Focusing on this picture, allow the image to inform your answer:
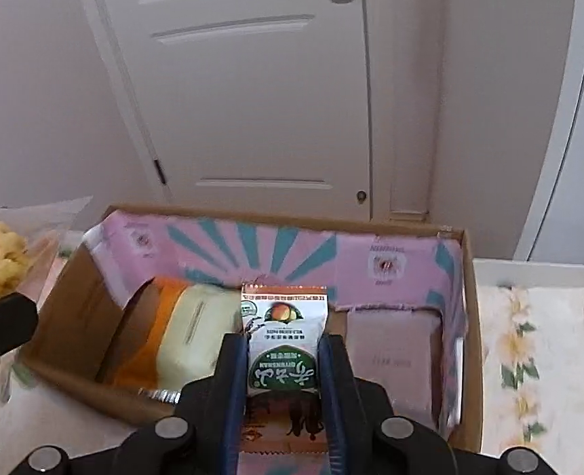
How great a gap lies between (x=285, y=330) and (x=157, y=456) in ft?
0.21

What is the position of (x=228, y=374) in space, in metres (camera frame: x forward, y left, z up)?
(0.097, 0.015, -0.033)

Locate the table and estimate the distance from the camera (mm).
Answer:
(550, 363), 299 mm

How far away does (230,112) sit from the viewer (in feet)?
4.02

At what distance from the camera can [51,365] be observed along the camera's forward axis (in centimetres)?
27.9

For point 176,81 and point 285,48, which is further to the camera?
point 176,81

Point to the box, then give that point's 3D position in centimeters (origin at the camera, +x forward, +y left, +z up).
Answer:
[471,323], at (23.4, -11.0, -5.2)

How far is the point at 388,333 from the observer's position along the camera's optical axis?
1.017 feet

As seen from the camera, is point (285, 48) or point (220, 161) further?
point (220, 161)

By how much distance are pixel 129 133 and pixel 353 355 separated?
4.164 ft

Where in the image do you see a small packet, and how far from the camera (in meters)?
(284, 347), 0.122 meters

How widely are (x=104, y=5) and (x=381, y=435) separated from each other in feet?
4.30

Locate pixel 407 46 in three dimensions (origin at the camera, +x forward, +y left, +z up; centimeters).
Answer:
(96.7, -30.0, 49.2)

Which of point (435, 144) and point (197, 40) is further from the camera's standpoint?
point (435, 144)

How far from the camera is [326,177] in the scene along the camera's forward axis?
134.0 centimetres

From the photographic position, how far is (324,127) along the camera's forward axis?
1202 mm

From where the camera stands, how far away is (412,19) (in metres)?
0.91

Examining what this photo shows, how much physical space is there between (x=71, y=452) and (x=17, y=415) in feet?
0.27

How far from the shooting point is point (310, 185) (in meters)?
1.37

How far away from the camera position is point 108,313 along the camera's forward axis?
35.4cm
